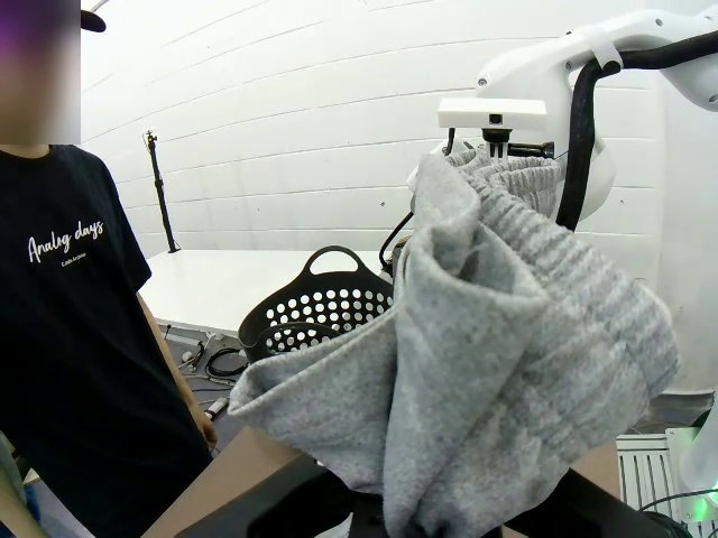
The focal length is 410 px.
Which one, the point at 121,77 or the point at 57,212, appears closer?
the point at 57,212

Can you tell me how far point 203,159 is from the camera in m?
2.072

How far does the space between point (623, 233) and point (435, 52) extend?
42.78 inches

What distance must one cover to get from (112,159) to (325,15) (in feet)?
5.893

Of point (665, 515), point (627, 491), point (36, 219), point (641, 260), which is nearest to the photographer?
point (36, 219)

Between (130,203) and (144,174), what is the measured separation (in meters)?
0.293

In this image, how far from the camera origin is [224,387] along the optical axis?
7.116ft

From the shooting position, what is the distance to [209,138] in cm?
200.8

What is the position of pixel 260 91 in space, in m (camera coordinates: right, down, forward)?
(-0.472, -0.891, 1.802)

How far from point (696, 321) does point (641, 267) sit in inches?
16.76

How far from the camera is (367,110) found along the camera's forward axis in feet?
5.436

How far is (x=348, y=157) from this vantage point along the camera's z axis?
5.766 ft

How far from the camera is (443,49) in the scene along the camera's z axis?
1.456m

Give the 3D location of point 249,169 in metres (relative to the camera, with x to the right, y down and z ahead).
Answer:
(-0.553, -0.533, 1.977)

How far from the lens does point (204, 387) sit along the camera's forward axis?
85.80 inches

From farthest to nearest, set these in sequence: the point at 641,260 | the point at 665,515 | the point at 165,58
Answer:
the point at 165,58, the point at 641,260, the point at 665,515

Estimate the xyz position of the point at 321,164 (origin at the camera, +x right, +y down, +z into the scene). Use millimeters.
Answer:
(-167, -506, 1817)

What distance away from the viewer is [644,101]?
1.215 meters

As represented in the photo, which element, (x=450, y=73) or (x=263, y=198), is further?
(x=263, y=198)

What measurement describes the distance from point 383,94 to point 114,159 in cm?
193.1

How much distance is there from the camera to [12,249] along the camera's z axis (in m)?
0.339

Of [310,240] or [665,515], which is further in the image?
[310,240]

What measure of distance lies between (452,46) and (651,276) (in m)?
1.293
